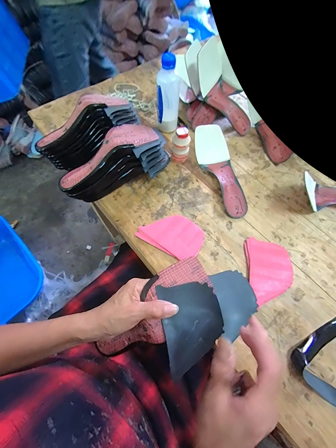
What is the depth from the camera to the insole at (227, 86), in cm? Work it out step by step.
Opposite edges: (203, 44), (244, 135)
Real size across the view ≈ 28.3 cm
Size in pixels = √((244 − 203)² + (135 − 44)²) = 100 px
Focal length ≈ 190 px
Depth = focal length × real size / size in pixels = 190 × 28.3 / 100 = 53.8 cm
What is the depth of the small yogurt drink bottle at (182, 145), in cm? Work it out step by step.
Opposite edges: (183, 126), (178, 163)
Real size across the view ≈ 9.5 cm
Size in pixels = √((183 − 178)² + (163 − 126)²) = 37 px
Depth = focal length × real size / size in pixels = 190 × 9.5 / 37 = 48.8 cm
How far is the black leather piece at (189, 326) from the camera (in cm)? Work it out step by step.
Opposite edges: (159, 284), (176, 381)
Real size across the view ≈ 14.2 cm
Size in pixels = √((176 − 159)² + (381 − 284)²) = 98 px
Depth = focal length × real size / size in pixels = 190 × 14.2 / 98 = 27.5 cm
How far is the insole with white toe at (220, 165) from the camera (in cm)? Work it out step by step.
Opposite edges: (202, 125), (235, 218)
Real size across the view ≈ 24.6 cm
Size in pixels = √((235 − 202)² + (218 − 125)²) = 99 px
Depth = focal length × real size / size in pixels = 190 × 24.6 / 99 = 47.2 cm
